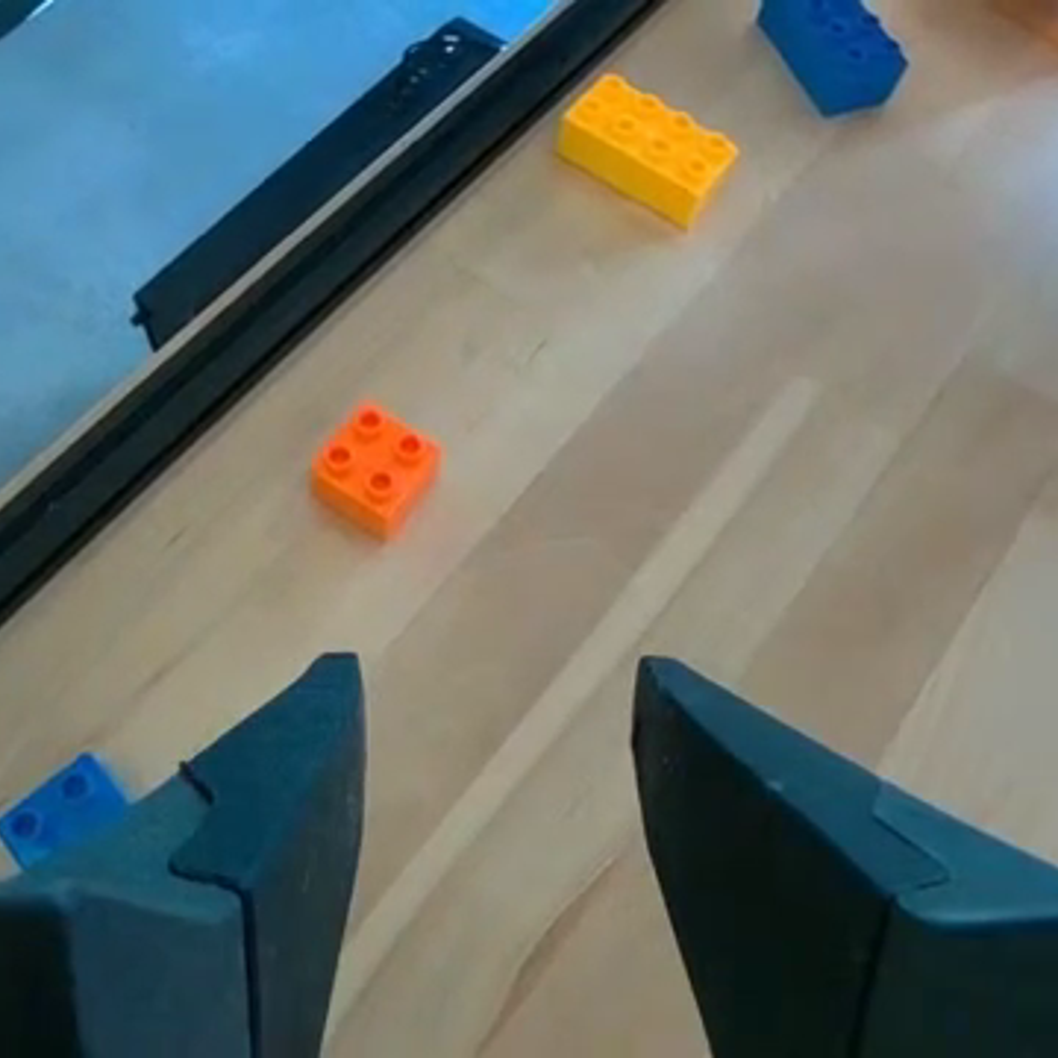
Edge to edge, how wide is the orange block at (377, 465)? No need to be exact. about 35mm
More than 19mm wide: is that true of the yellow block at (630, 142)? yep
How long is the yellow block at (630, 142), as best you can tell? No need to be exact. about 65mm
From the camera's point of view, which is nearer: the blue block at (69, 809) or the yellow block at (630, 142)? the blue block
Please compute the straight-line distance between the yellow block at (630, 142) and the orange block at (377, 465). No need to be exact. about 177mm
